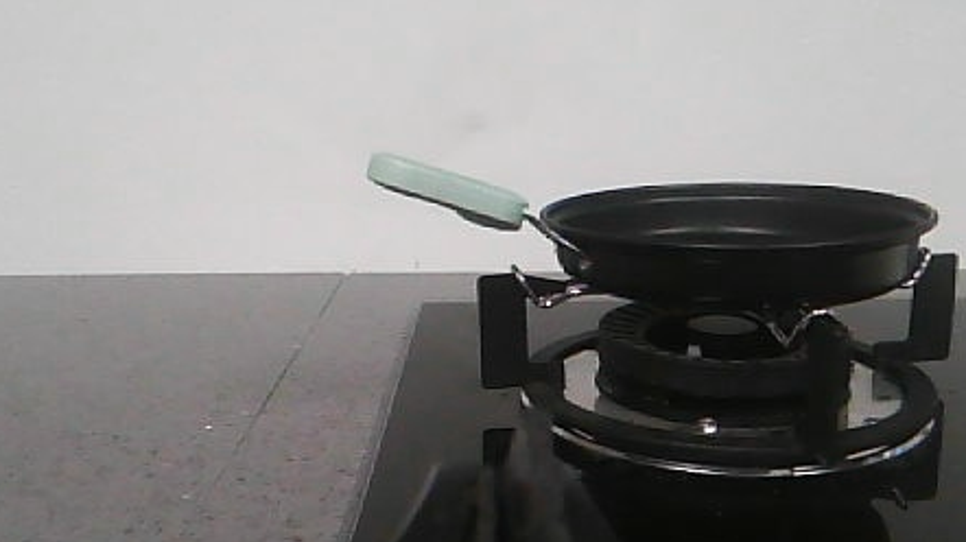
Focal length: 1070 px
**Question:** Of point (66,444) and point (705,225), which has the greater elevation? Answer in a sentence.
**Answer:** Point (705,225) is higher.

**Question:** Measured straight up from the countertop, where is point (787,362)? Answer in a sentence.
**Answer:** Its height is 3.8 centimeters.

